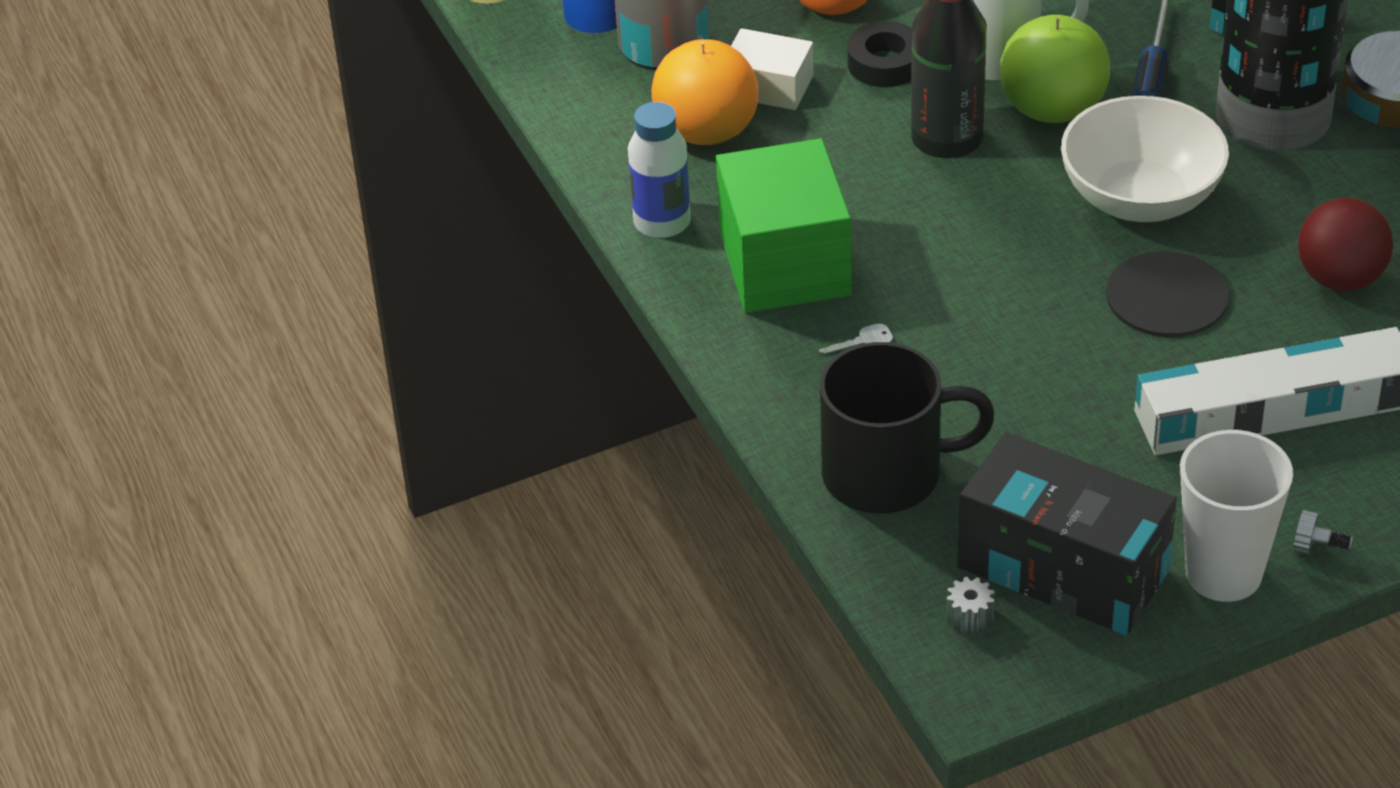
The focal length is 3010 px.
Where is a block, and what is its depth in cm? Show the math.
Pixel: (777, 66)
Opposite edges: (764, 103), (776, 35)
Size in pixels = sqrt((776 - 764)^2 + (103 - 35)^2) = 69 px
True size ≈ 5.5 cm
Depth = focal length * true size / size in pixels = 3010 * 5.5 / 69 = 239.9 cm
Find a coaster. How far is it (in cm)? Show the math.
Pixel: (1167, 294)
Opposite edges: (1106, 294), (1228, 294)
Size in pixels = 1228 - 1106 = 122 px
True size ≈ 8.7 cm
Depth = focal length * true size / size in pixels = 3010 * 8.7 / 122 = 214.6 cm
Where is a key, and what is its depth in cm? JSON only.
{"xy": [864, 336], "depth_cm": 215.2}
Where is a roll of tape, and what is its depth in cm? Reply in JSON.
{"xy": [877, 65], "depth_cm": 234.6}
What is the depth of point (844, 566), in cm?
200.1
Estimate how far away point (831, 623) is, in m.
3.148
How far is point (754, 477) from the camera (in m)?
2.064
